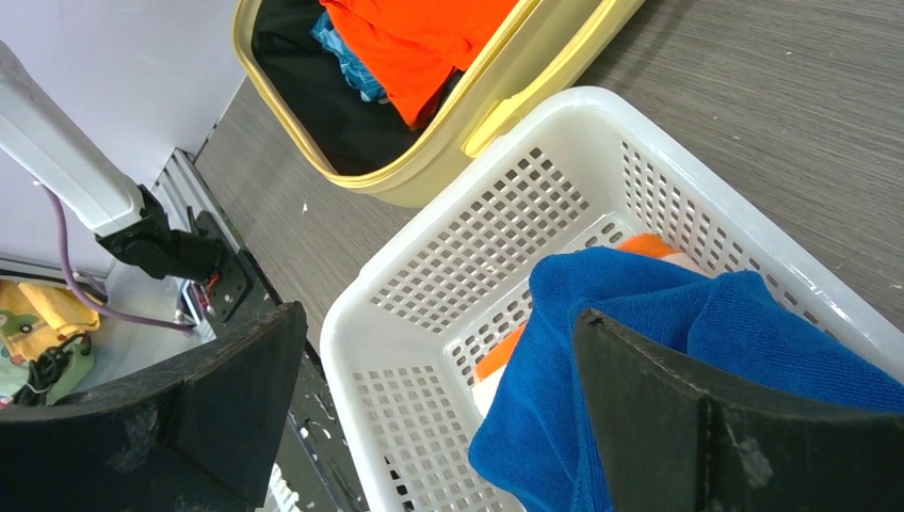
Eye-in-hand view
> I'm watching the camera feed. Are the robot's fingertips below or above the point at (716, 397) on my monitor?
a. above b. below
a
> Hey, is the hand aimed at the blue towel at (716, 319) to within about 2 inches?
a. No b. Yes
a
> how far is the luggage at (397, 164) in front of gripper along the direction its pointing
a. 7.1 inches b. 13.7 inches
a
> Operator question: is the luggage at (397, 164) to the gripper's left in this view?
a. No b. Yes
b
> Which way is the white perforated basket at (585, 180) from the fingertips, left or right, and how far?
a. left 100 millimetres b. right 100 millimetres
b
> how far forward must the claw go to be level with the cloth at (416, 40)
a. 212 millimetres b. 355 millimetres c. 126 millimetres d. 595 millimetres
b
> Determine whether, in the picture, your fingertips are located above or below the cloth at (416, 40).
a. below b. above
a
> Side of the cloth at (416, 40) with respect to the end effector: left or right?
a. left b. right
a
